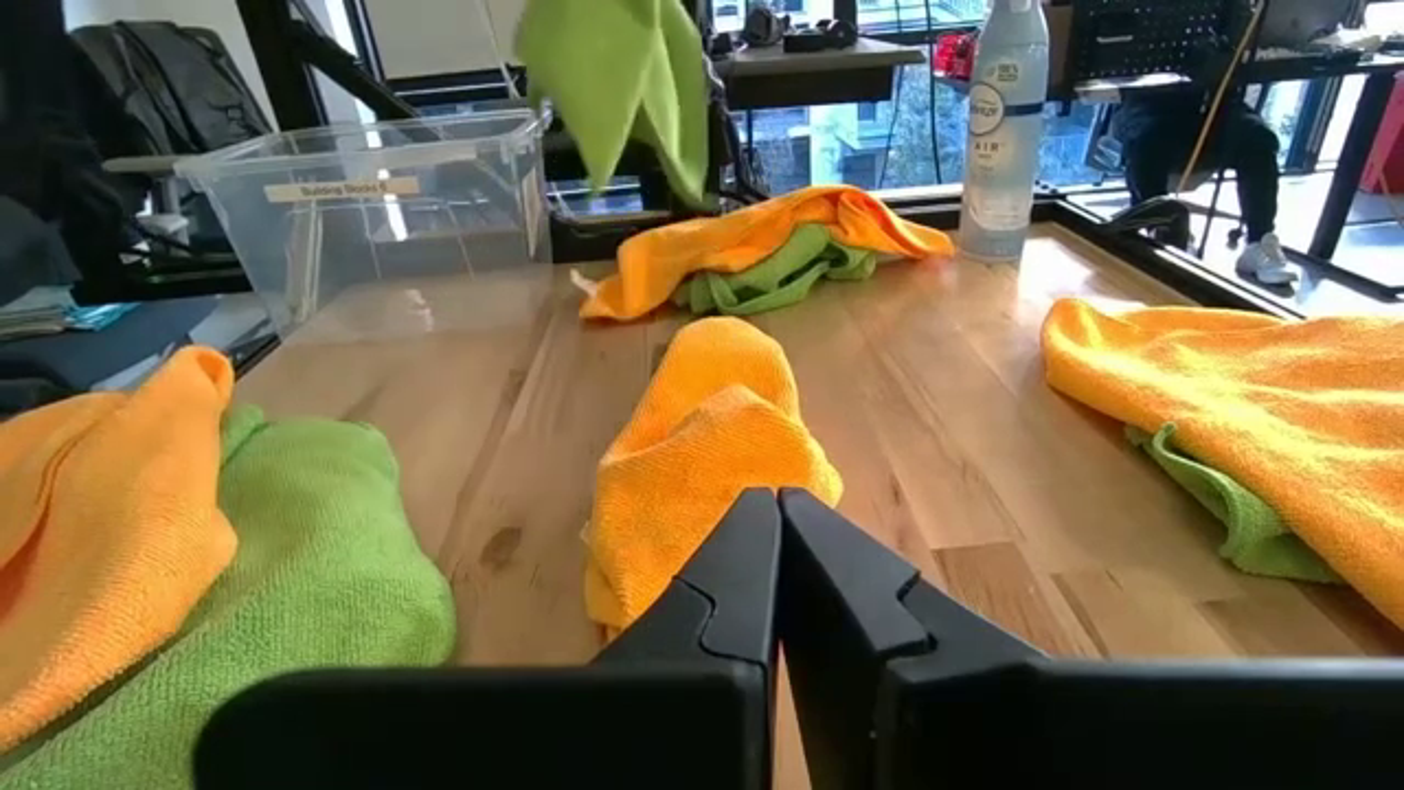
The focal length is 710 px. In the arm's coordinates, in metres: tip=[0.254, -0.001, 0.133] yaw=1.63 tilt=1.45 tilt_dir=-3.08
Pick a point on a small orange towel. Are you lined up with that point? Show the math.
Small orange towel: pixel (707, 448)
Spot straight below the gripper: below the picture
Error right in the picture: about -0.019 m
Error up in the picture: about 0.164 m
Picture right, in the arm's axes = (cos(yaw), sin(yaw)) = (cos(1.63), sin(1.63)) = (-0.059, 0.998)
Picture up, in the arm's axes = (-sin(yaw), cos(yaw)) = (-0.998, -0.059)
Move = error right * picture right + error up * picture up = -0.019 * (-0.059, 0.998) + 0.164 * (-0.998, -0.059) = (-0.163, -0.029) m
Target = tip + move = (0.254, -0.001) + (-0.163, -0.029) = (0.091, -0.030) m
Distance to move = sqrt((-0.163)^2 + (-0.029)^2) = 0.166 m
Lined up (within 0.02 m)? 0.166 >= 0.02, so no
